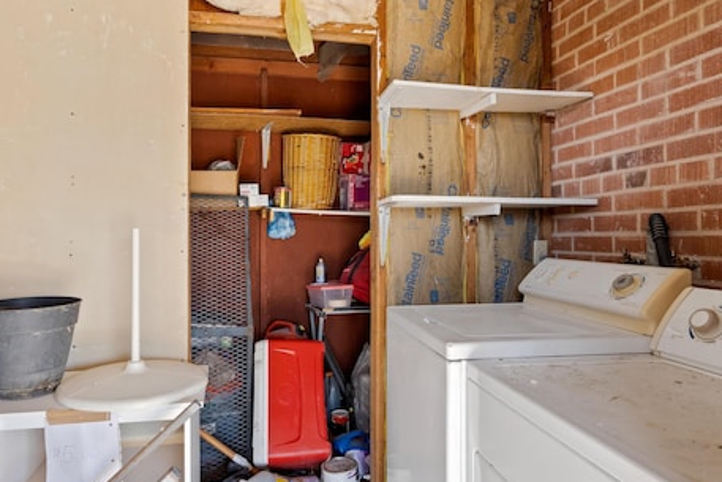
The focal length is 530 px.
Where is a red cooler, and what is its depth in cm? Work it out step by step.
Location: (289, 405)
Endpoints: (288, 340), (291, 468)
Span in pixels = √((291 − 288)² + (468 − 340)²) = 128 px
True span ≈ 56.3 cm
Depth = focal length × true span ÷ span in pixels = 530 × 56.3 ÷ 128 = 233.1 cm
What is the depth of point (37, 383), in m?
1.450
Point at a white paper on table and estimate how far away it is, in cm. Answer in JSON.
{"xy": [81, 460], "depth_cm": 148.2}
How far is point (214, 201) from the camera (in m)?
2.373
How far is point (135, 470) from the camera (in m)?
1.712
